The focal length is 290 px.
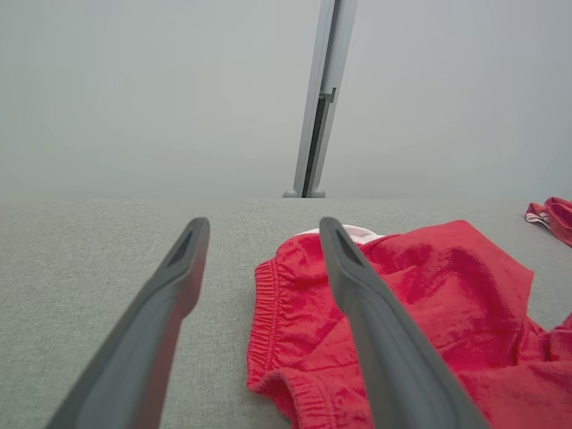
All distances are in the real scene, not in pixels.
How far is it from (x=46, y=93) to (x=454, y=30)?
0.95 metres

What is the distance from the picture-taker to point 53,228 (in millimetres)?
322

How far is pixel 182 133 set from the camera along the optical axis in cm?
69.6

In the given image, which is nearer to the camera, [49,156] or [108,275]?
[108,275]

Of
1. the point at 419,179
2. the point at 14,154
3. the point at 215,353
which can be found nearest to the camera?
the point at 215,353

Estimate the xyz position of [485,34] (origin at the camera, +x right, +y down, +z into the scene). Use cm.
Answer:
(49.1, -44.4, 72.0)

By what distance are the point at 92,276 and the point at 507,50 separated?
1.01m

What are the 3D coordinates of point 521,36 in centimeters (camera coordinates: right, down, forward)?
(59.7, -45.1, 73.7)

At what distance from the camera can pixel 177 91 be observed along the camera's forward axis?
64.8 centimetres

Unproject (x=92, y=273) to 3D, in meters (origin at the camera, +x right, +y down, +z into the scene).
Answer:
(-0.183, 0.056, 0.260)

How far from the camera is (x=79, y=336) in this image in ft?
0.66

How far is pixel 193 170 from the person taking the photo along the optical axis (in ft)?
2.45

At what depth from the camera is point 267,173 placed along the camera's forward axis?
2.600 ft

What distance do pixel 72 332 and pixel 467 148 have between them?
3.351ft

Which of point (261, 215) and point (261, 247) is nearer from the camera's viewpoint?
point (261, 247)

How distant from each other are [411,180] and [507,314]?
0.75 metres

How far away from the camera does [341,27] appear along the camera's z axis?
0.66 meters

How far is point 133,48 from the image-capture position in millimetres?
590

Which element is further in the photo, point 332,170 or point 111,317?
point 332,170

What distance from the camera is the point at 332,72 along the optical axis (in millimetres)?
705

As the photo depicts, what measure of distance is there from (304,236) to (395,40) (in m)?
0.66

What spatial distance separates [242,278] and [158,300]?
0.21 m

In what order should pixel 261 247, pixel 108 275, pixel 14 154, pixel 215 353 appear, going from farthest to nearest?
pixel 14 154, pixel 261 247, pixel 108 275, pixel 215 353
